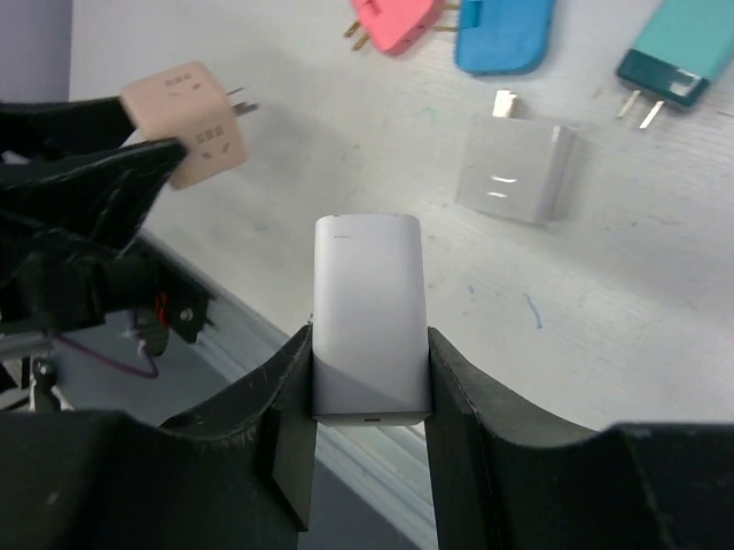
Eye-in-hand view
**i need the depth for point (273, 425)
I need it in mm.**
77

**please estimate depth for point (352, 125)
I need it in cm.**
34.8

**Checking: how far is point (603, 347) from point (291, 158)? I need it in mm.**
282

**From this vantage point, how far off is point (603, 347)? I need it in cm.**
27.0

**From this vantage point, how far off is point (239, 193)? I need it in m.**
0.435

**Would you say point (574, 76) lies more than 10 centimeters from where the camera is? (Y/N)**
Y

